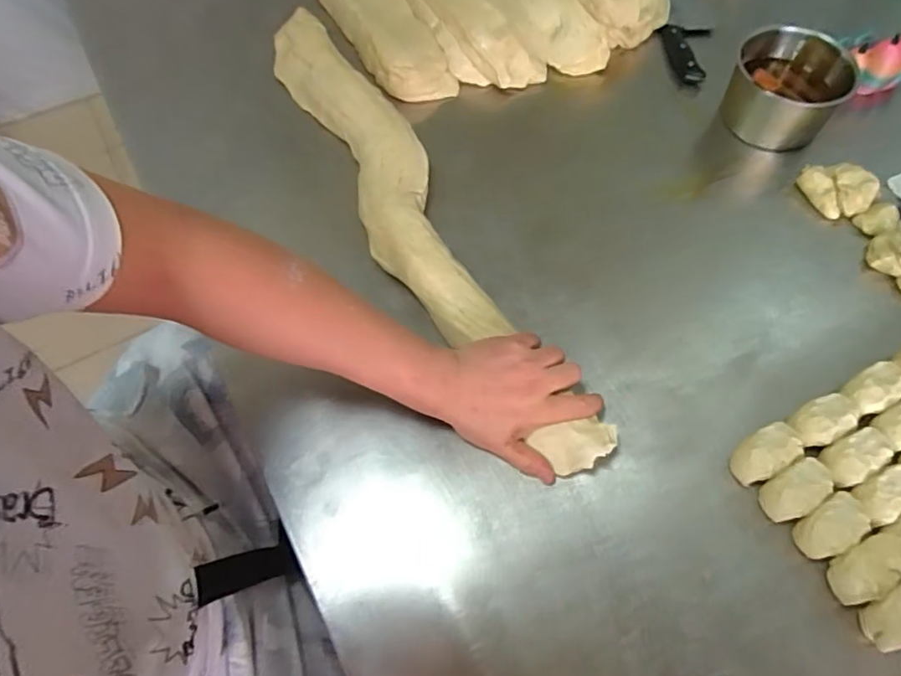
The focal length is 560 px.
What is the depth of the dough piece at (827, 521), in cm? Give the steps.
Edges: (800, 552), (861, 505)
Real size: about 7.3 cm
Size in pixels = sqrt((861 - 800)^2 + (552 - 505)^2) = 77 px
Distance from the camera = focal length * real size / size in pixels = 560 * 7.3 / 77 = 53.1 cm
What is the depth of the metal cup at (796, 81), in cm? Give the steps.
Edges: (726, 89), (856, 89)
Real size: about 18.4 cm
Size in pixels = 856 - 726 = 130 px
Distance from the camera = focal length * real size / size in pixels = 560 * 18.4 / 130 = 79.3 cm
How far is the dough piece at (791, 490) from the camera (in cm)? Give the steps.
Edges: (765, 515), (828, 470)
Real size: about 7.5 cm
Size in pixels = sqrt((828 - 765)^2 + (515 - 470)^2) = 77 px
Distance from the camera = focal length * real size / size in pixels = 560 * 7.5 / 77 = 54.5 cm
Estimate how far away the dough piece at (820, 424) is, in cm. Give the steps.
Edges: (797, 437), (853, 401)
Real size: about 6.9 cm
Size in pixels = sqrt((853 - 797)^2 + (437 - 401)^2) = 67 px
Distance from the camera = focal length * real size / size in pixels = 560 * 6.9 / 67 = 57.7 cm
